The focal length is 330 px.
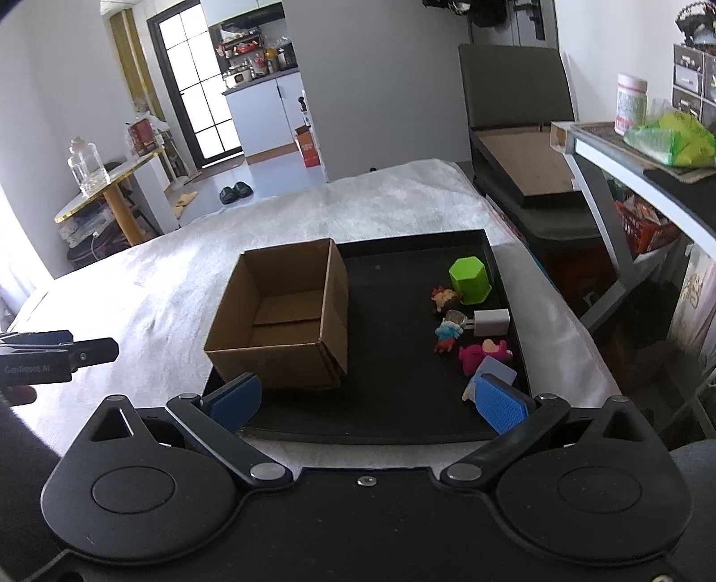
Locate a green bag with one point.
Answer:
(671, 137)

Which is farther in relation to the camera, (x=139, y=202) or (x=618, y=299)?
(x=139, y=202)

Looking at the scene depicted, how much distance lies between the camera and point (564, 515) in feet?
0.129

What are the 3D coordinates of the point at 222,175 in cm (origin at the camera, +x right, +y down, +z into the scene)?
(-129.0, -106.8, 265.3)

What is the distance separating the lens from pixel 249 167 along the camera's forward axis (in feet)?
8.594

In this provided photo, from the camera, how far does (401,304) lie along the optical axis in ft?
1.575

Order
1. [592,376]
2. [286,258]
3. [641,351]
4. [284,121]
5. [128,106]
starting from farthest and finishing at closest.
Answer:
1. [284,121]
2. [128,106]
3. [641,351]
4. [286,258]
5. [592,376]

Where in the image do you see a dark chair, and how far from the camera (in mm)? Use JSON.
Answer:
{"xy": [515, 85], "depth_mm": 767}

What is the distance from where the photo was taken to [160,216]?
174.3cm

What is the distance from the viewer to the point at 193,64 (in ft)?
7.589

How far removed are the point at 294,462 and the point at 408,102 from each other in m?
1.687

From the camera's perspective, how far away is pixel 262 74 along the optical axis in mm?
2279

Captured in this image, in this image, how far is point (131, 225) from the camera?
1091mm

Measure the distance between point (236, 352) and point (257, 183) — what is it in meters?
2.214

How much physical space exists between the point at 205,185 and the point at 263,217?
227.1 centimetres

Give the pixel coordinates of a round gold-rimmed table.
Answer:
[108,188]

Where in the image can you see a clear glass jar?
[87, 164]

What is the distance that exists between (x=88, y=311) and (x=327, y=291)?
0.780 meters

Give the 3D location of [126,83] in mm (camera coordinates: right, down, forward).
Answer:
(-2337, -2056, 2099)

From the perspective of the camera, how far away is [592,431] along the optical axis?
0.204 ft

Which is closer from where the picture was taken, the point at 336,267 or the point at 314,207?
the point at 336,267
